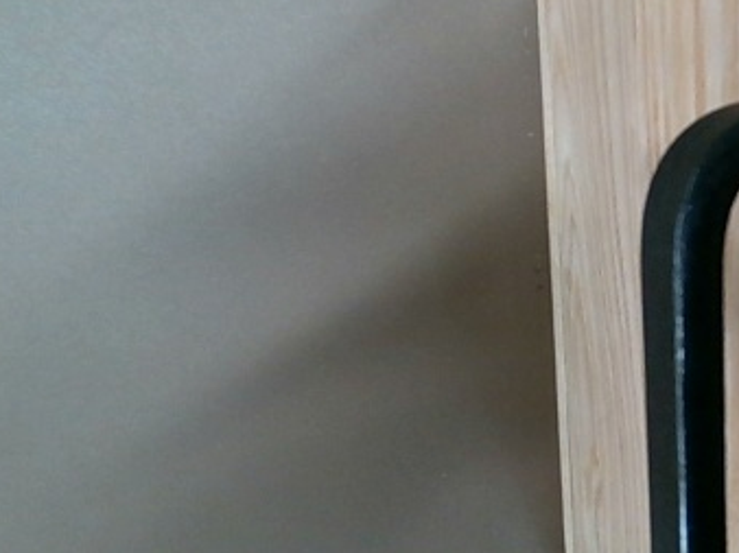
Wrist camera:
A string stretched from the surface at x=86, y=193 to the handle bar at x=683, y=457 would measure 28.1 centimetres.
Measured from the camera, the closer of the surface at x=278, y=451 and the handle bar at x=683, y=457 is the handle bar at x=683, y=457.
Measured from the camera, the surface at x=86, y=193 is 34.1 centimetres away.
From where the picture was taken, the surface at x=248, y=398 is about 36.5 centimetres away.
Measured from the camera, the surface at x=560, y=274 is 34.2 centimetres away.
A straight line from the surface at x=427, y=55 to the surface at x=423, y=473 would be 18.1 centimetres long.
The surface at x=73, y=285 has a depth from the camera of 34.9 centimetres.
